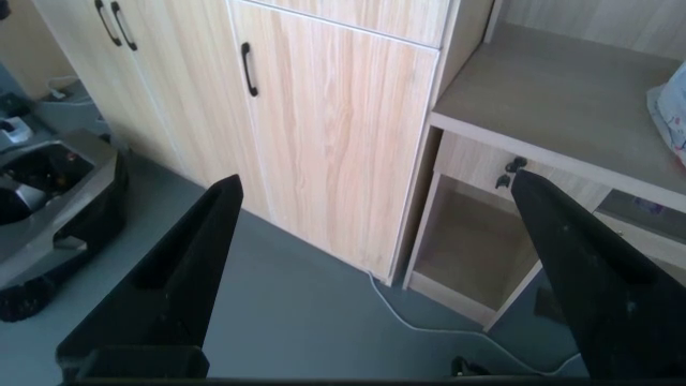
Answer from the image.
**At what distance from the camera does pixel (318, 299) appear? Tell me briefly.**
Somewhere near 1060 millimetres.

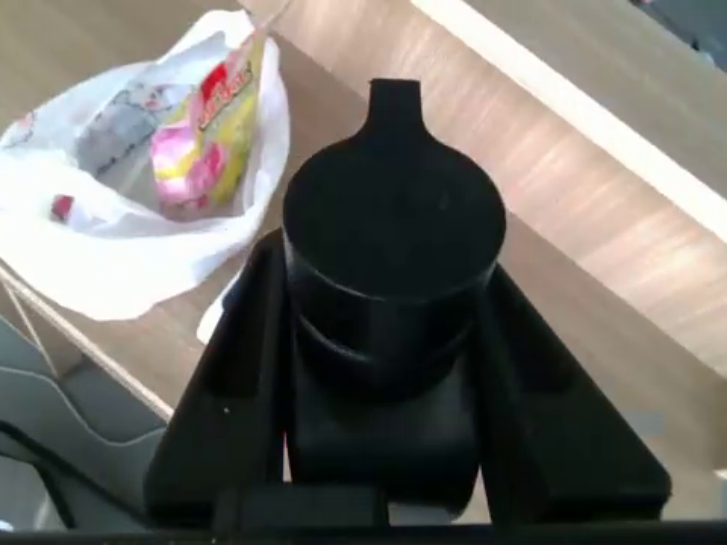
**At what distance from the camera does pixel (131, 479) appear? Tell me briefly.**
Somewhere near 901 millimetres.

